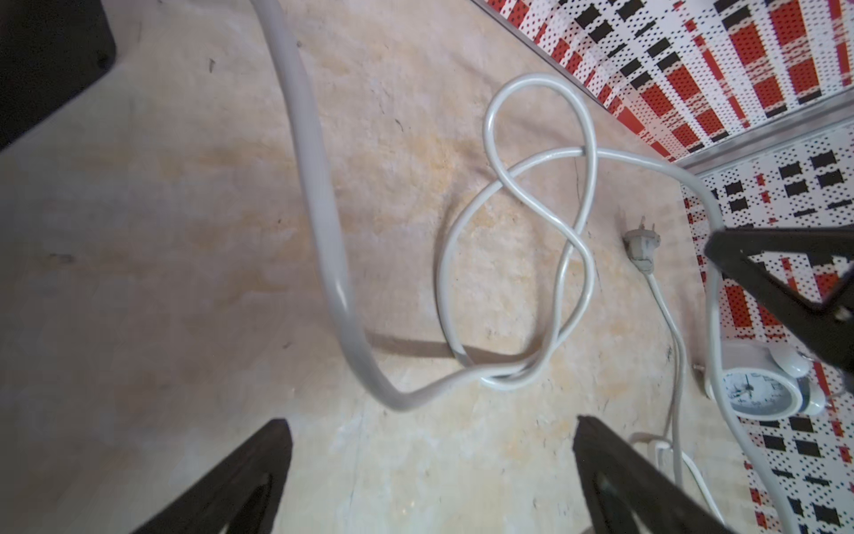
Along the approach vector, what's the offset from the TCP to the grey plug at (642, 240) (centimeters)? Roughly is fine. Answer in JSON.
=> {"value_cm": 26}
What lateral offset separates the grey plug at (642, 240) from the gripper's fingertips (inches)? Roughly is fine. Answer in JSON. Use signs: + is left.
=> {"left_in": -10}
